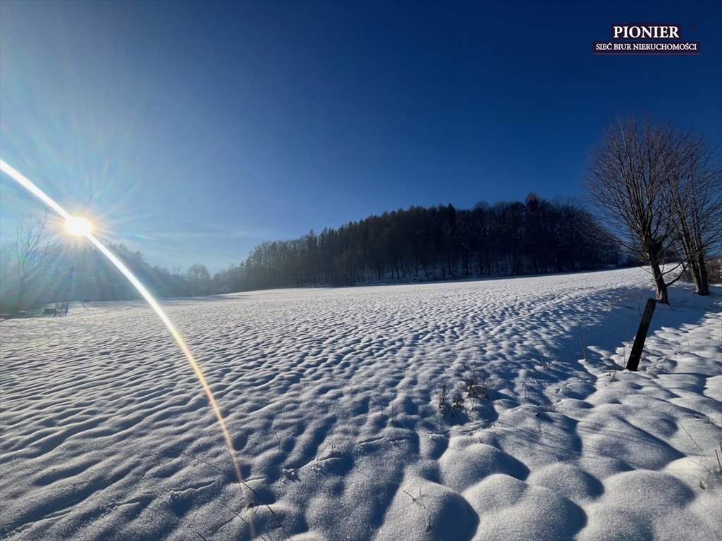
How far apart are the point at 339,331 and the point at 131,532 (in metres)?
6.48

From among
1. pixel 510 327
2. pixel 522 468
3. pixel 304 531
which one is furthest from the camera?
pixel 510 327

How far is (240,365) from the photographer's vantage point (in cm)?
568

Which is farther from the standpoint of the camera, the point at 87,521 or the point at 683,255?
the point at 683,255

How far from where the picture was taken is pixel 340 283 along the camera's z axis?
62.2 metres

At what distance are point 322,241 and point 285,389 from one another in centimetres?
6733

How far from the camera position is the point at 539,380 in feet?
15.1

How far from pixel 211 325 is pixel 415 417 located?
10.6m

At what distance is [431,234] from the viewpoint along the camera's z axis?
2242 inches

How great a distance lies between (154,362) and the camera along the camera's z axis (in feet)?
20.2

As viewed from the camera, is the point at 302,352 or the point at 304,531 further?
the point at 302,352

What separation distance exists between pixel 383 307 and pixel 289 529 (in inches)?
448

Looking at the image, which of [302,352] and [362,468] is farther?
[302,352]

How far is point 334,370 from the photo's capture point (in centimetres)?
525

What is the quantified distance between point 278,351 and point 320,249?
63.9 m

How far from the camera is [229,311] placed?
16688mm

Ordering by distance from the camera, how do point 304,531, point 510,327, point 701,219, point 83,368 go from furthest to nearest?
point 701,219, point 510,327, point 83,368, point 304,531

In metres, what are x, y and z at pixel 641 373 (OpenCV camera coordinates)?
(4.84, 1.78, 4.60)

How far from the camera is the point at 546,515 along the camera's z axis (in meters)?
2.04

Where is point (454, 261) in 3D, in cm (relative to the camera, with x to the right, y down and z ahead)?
(1993, -188, 5684)

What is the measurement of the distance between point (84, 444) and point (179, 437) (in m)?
1.08

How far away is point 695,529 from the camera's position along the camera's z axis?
186cm

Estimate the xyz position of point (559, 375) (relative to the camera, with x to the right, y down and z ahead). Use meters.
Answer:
(3.59, 1.90, 4.82)
